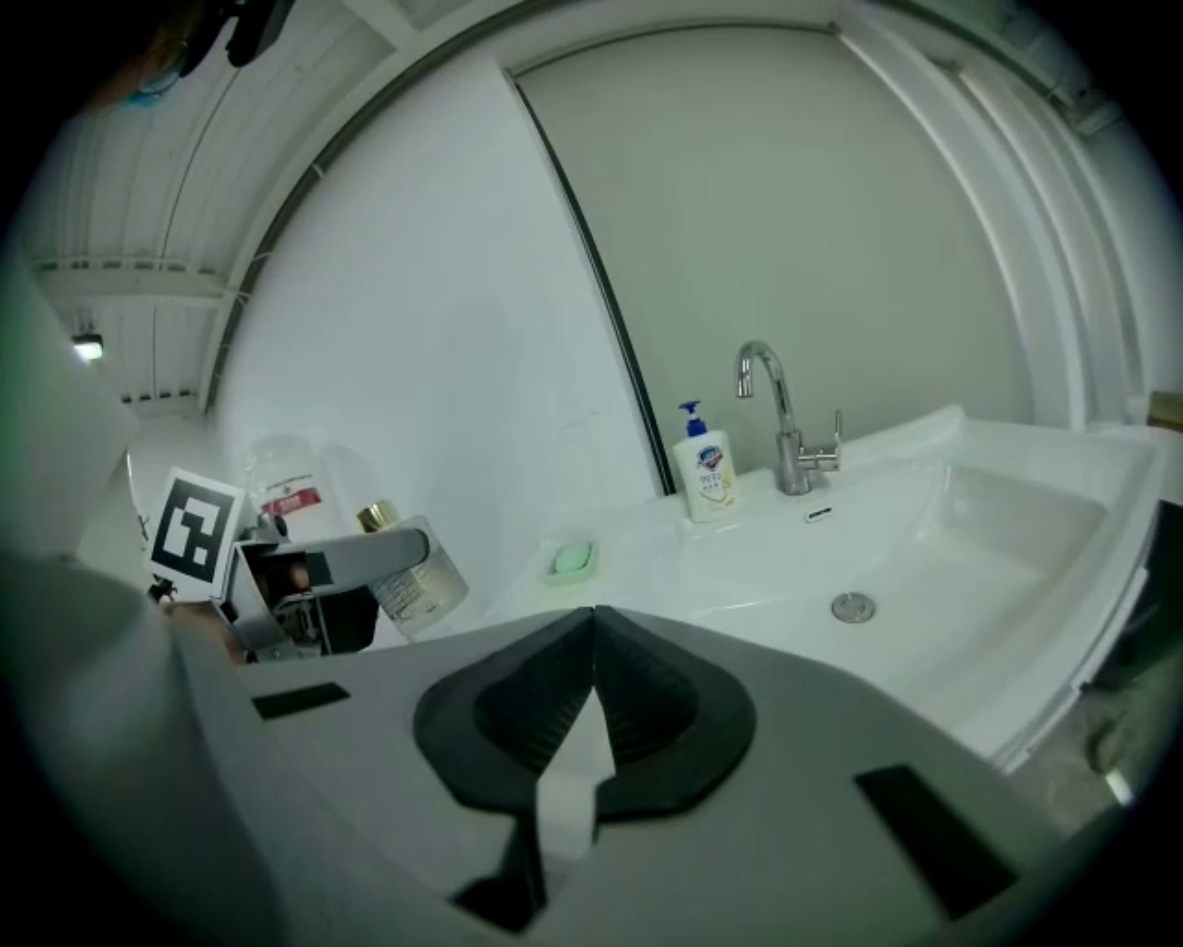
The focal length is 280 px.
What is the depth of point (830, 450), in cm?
36.3
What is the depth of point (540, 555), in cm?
53.6
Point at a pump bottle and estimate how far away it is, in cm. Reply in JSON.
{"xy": [705, 465], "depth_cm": 42.7}
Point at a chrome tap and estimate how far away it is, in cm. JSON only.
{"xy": [793, 463], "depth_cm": 41.2}
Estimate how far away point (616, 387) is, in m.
0.519
